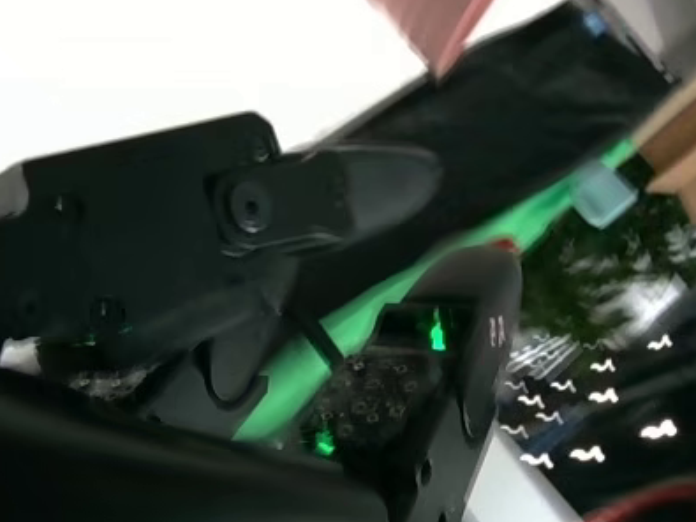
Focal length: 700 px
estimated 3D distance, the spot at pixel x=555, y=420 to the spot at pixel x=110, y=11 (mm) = 4950
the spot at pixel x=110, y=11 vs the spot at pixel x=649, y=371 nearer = spot at pixel x=110, y=11
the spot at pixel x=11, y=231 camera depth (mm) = 76
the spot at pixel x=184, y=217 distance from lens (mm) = 86
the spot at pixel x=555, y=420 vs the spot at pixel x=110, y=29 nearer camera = spot at pixel x=110, y=29
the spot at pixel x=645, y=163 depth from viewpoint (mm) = 2228
